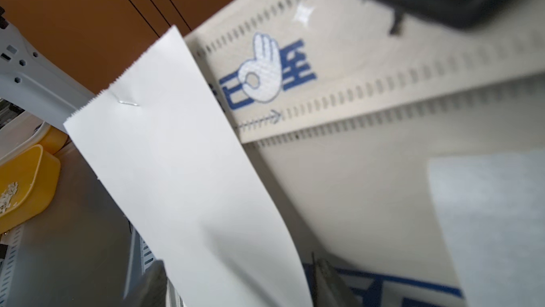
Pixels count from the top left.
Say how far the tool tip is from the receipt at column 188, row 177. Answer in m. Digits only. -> 0.037
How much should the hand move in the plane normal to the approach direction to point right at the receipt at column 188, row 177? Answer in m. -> 0.019 left / 0.029 up
